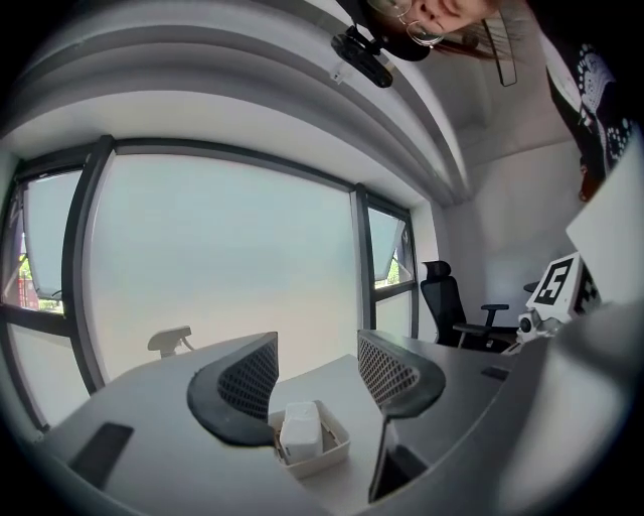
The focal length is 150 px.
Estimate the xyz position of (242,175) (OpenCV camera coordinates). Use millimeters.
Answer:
(-421, -441, 709)

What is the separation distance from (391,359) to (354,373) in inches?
19.88

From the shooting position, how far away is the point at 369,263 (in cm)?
106.1

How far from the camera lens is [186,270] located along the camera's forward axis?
1.754ft

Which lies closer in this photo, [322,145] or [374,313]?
[322,145]

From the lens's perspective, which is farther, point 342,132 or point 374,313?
point 374,313

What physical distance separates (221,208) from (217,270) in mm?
302

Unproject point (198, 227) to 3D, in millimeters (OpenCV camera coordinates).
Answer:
(-555, -139, 579)

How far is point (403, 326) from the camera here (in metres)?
1.414

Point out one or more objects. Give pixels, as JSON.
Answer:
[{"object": "packet", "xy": [299, 430]}]

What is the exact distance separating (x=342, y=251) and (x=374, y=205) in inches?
21.50

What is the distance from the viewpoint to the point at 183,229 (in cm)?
53.8

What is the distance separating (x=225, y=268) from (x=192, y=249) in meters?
0.175

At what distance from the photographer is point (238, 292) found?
657 mm

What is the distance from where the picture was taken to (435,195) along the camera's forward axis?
1.506m

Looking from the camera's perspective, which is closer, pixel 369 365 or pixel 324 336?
pixel 369 365

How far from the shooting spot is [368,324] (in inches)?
39.78

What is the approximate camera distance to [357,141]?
741 mm
